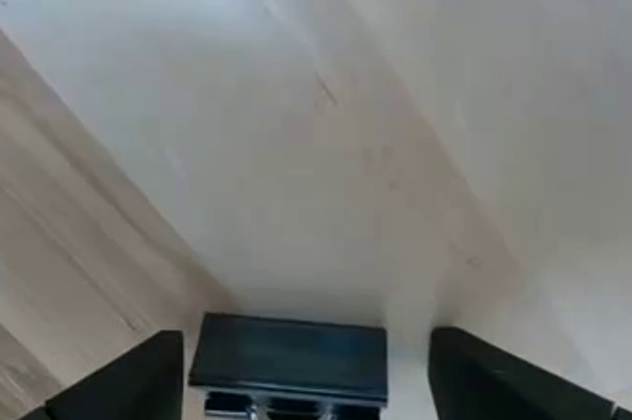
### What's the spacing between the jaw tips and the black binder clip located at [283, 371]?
Measured from the fingertips, the black binder clip located at [283, 371] is 0.016 m away.

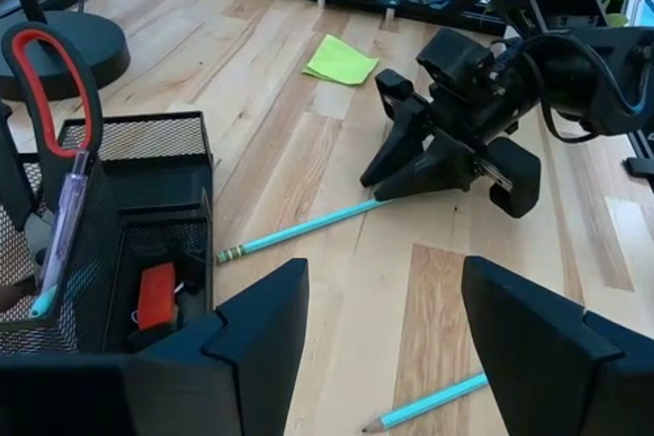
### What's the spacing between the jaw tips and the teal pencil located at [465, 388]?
Measured from the fingertips, the teal pencil located at [465, 388] is 0.190 m away.

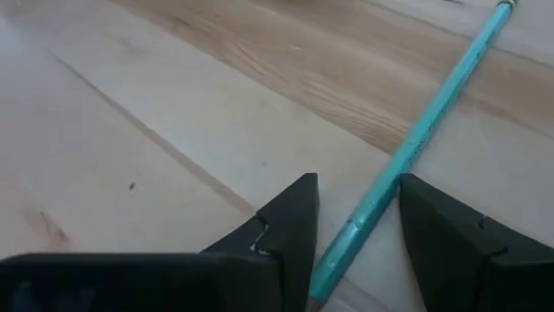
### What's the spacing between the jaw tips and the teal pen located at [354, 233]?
Measured from the fingertips, the teal pen located at [354, 233] is 0.019 m away.

